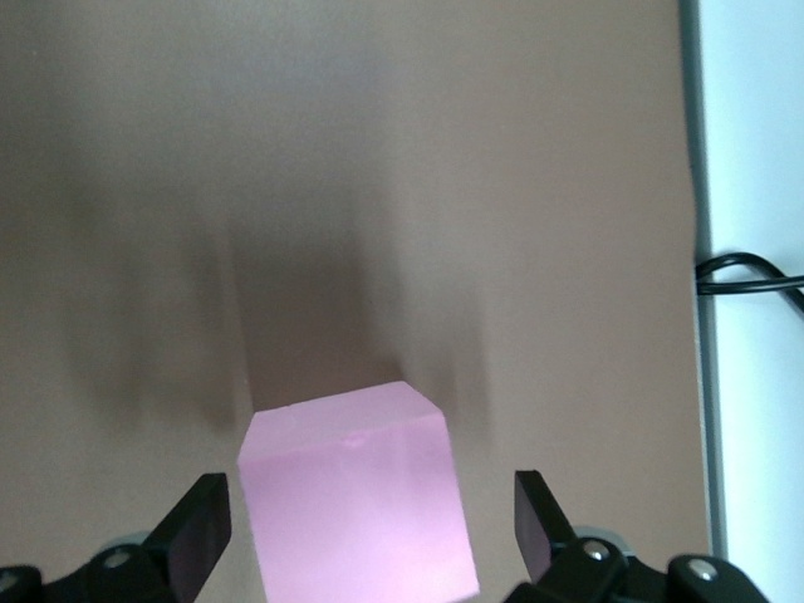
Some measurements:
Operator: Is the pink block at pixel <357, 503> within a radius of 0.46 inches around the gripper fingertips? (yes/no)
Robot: no
